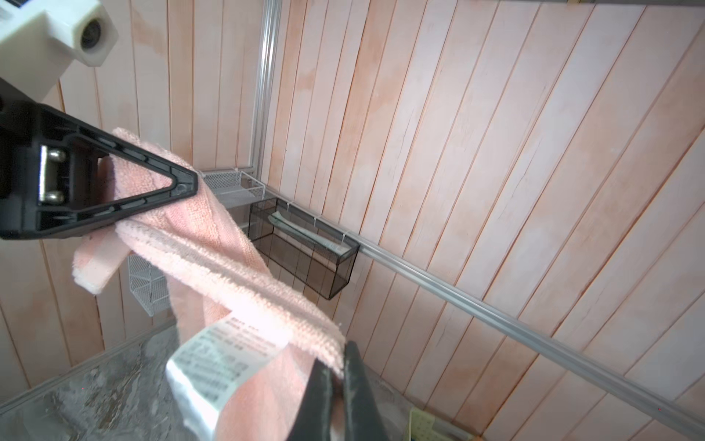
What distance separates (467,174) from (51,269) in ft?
3.12

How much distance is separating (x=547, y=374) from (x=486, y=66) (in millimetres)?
644

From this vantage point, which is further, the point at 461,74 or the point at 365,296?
the point at 365,296

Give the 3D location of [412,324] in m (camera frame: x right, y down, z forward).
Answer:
(0.216, 0.289, 0.705)

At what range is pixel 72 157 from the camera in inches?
5.37

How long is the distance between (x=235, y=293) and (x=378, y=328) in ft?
2.45

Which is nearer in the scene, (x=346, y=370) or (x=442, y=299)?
(x=346, y=370)

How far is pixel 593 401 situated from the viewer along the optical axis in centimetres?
51.7

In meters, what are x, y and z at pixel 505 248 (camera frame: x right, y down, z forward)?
(0.378, 0.069, 0.554)

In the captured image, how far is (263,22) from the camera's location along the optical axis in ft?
2.40

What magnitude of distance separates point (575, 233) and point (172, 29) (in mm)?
964

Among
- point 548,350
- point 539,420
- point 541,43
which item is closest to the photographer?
point 541,43

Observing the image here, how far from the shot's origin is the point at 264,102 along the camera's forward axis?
814mm

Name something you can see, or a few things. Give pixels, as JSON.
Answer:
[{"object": "care label", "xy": [225, 358]}]

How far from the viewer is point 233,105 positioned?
0.76m

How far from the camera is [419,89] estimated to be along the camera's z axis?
22.93 inches

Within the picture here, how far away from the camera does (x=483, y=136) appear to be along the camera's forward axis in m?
0.54

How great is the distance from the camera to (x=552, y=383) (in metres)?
0.55
